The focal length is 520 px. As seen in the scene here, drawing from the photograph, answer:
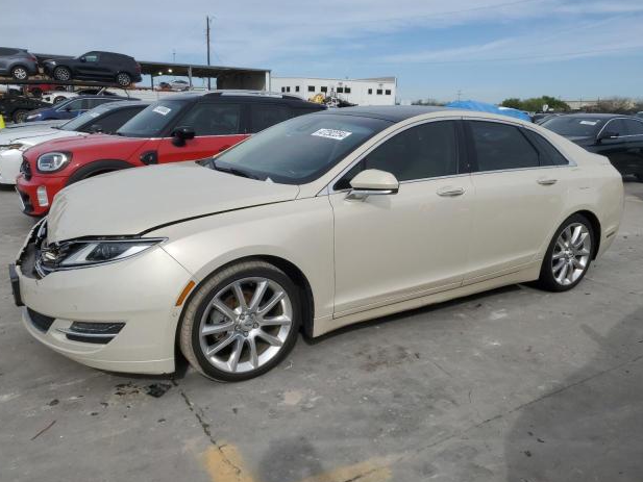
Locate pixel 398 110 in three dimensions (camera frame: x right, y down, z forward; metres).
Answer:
(0.57, -0.96, 3.84)

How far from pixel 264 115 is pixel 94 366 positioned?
4.88m

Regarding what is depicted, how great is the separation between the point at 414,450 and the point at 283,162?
1942mm

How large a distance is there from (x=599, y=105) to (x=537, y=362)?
223ft

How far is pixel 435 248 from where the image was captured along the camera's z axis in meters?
3.52

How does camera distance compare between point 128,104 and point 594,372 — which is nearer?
point 594,372

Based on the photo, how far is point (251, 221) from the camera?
9.24 feet

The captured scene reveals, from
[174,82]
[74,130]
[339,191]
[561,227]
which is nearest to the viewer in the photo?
[339,191]

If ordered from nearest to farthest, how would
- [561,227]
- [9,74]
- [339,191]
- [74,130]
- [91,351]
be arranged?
[91,351]
[339,191]
[561,227]
[74,130]
[9,74]

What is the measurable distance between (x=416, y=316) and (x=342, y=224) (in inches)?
49.3

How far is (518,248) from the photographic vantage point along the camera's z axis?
4.04m

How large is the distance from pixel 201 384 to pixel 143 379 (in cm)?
35

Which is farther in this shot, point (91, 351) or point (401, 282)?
point (401, 282)

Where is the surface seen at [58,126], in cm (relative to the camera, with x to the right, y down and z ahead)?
(-463, -202, 916)

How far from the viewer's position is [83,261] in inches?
104

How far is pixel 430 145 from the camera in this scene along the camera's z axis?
3632 mm

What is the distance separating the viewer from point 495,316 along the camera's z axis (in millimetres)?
4030

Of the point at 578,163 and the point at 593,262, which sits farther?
the point at 593,262

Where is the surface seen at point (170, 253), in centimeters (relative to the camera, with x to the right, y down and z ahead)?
(-75, 6, 258)

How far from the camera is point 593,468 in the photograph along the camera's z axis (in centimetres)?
237

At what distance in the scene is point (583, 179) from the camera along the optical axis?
14.4 feet

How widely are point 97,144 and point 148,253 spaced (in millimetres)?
3999

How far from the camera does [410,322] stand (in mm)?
3859
